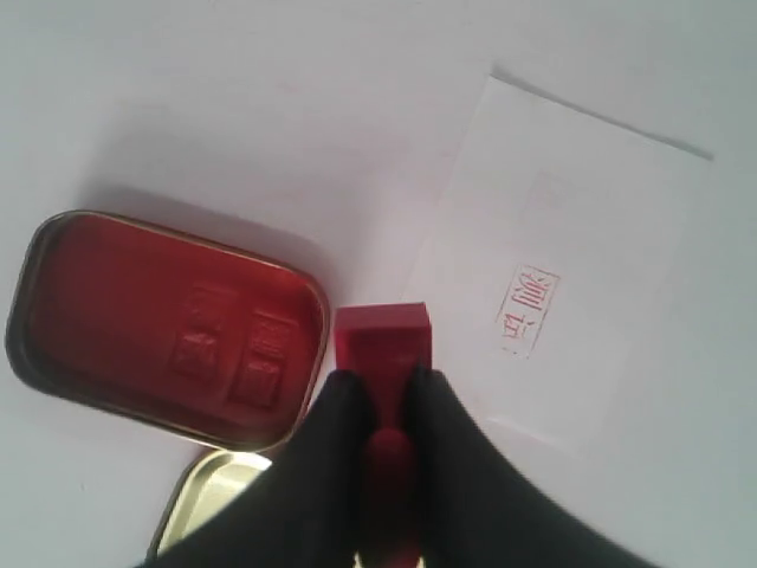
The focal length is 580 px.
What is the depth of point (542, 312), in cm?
26.1
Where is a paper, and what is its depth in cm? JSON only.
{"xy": [591, 237], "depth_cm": 25.9}
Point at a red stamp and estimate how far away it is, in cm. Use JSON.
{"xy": [381, 341], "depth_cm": 11.4}
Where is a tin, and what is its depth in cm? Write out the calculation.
Pixel: (167, 321)
Edge pixels: (140, 421), (194, 237)
Size in pixels = √((194 - 140)² + (421 - 237)²) = 192 px
Physical size ≈ 8.3 cm
Depth = focal length · physical size / size in pixels = 580 · 8.3 / 192 = 25.1 cm
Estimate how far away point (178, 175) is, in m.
0.270
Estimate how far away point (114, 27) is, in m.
0.270
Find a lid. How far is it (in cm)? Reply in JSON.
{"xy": [219, 490], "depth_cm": 26.7}
